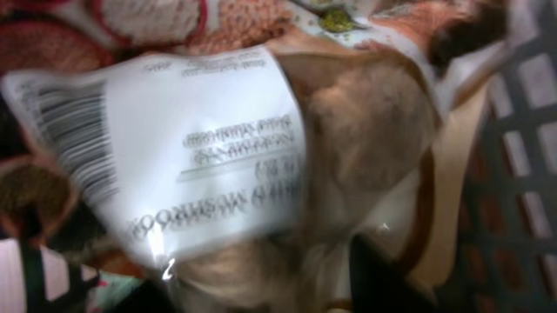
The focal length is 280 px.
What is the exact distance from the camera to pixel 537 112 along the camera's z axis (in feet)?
0.51

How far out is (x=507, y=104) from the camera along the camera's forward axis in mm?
165

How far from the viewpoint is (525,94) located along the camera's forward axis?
0.516ft

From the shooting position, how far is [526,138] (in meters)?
0.16

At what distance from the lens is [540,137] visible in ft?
0.51

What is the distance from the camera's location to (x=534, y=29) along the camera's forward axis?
0.15 m

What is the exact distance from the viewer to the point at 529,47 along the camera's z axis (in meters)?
0.15

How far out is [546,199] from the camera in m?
0.16
